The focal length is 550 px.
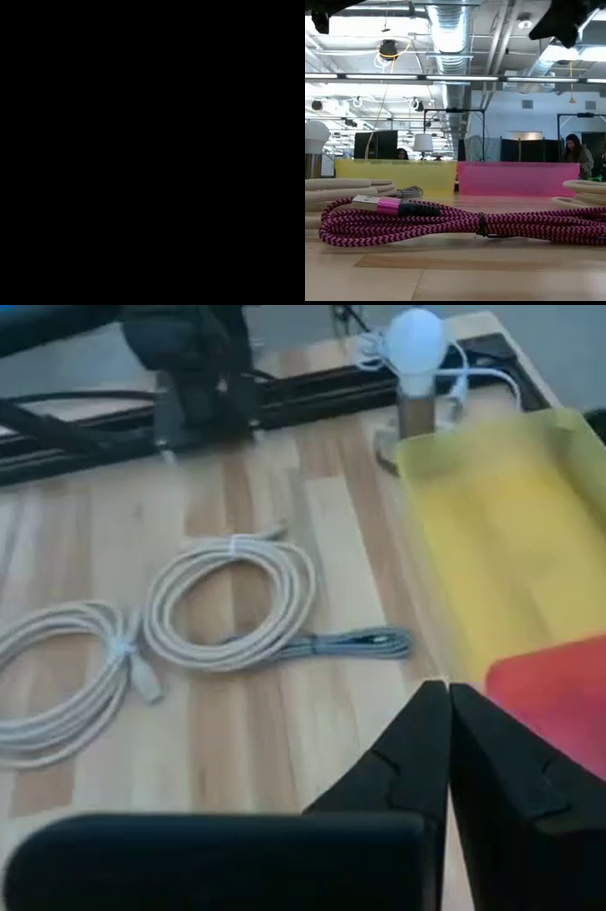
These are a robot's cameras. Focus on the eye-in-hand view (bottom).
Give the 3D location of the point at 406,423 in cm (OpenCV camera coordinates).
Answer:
(10.7, -18.9, 55.8)

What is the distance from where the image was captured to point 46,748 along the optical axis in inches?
18.38

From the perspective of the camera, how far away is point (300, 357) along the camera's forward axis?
28.83 inches

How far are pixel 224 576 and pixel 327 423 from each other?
0.243 meters

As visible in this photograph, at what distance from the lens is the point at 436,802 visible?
61 millimetres

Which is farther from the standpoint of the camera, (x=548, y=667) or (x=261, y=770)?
(x=261, y=770)

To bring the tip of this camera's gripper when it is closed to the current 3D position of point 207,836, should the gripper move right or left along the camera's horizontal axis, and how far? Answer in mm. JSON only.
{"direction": "left", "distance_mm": 35}

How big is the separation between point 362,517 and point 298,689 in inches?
7.77

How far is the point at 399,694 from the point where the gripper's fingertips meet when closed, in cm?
33.3

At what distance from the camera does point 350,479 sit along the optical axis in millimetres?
593

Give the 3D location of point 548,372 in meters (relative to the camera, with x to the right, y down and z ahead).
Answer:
(0.957, -0.926, 2.038)

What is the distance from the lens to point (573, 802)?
5.8cm

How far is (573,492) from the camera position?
517 mm

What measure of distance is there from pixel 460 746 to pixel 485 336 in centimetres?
72.8

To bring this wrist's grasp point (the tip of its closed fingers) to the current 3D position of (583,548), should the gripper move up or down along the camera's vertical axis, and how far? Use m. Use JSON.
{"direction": "up", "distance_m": 0.075}

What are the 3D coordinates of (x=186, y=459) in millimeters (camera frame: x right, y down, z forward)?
(-130, -170, 664)

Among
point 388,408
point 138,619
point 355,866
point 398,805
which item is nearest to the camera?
point 355,866

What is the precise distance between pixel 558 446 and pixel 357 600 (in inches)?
10.33

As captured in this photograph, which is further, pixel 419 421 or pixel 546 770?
pixel 419 421

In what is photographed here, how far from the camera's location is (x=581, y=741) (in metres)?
0.376

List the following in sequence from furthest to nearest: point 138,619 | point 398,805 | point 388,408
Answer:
1. point 388,408
2. point 138,619
3. point 398,805

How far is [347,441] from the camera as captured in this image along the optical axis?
63.2 cm

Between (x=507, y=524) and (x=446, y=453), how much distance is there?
92mm

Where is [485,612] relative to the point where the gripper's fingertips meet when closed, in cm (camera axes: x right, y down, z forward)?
(12.9, -1.6, 35.5)

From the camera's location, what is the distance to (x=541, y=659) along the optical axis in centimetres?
35.7

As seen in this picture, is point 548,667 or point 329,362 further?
point 329,362

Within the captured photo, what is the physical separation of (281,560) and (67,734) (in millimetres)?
222
